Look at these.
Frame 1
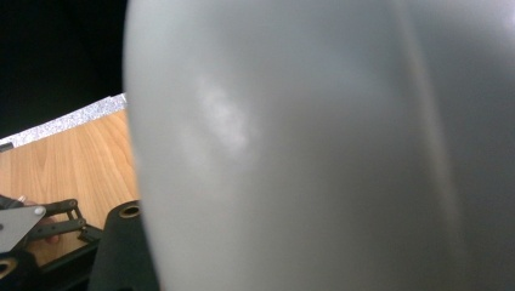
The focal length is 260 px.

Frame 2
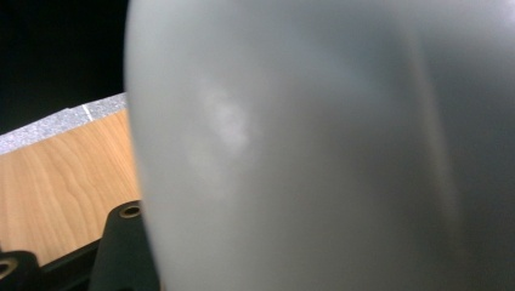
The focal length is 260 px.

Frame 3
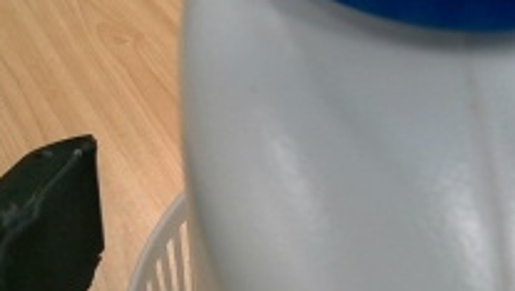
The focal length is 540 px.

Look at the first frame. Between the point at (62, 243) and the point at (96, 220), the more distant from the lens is the point at (96, 220).
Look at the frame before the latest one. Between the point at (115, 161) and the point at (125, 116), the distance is 0.105 m.
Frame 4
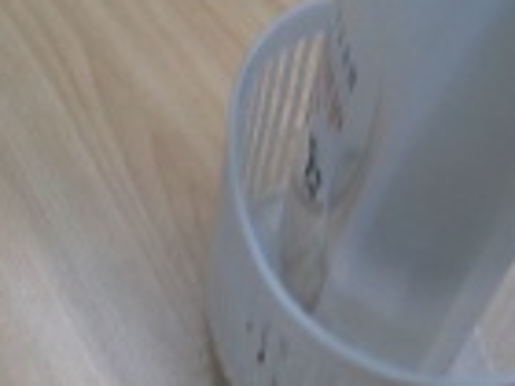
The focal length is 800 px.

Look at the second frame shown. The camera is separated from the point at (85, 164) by 0.393 m.
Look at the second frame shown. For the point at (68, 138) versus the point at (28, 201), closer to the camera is the point at (28, 201).
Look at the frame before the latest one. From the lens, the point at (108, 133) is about 0.306 m away.
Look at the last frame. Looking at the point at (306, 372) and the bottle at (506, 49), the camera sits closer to the bottle at (506, 49).
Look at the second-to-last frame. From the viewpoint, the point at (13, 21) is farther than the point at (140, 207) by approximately 0.091 m.
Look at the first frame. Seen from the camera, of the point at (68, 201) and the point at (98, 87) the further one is the point at (98, 87).
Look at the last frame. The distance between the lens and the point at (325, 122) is 0.192 m.
